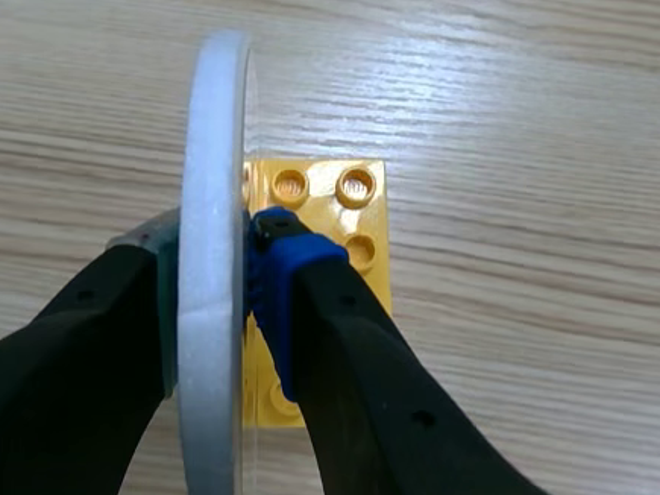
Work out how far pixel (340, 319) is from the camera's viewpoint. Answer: 8.5 cm
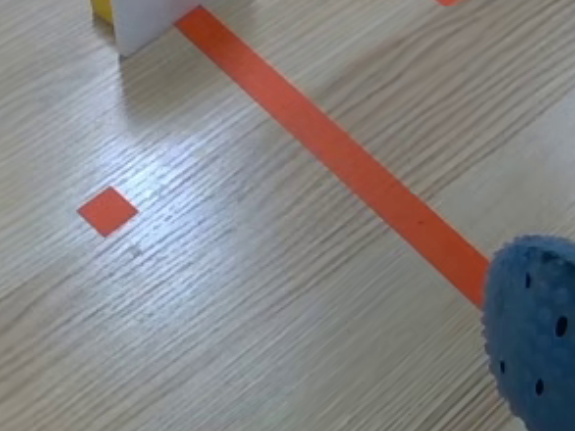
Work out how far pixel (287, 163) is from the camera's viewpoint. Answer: 35.9 cm
